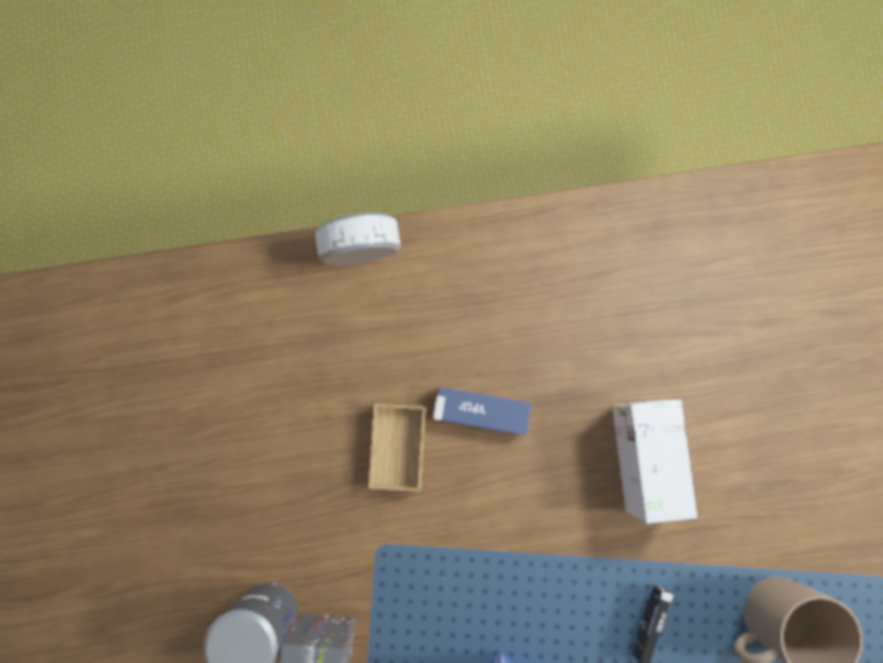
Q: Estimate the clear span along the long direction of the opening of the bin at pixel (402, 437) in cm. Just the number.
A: 8.3
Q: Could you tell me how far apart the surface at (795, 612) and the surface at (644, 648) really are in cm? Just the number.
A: 17.4
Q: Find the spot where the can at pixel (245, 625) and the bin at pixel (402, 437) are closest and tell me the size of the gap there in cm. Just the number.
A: 13.8
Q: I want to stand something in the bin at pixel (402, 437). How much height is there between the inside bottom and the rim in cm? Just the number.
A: 2.4
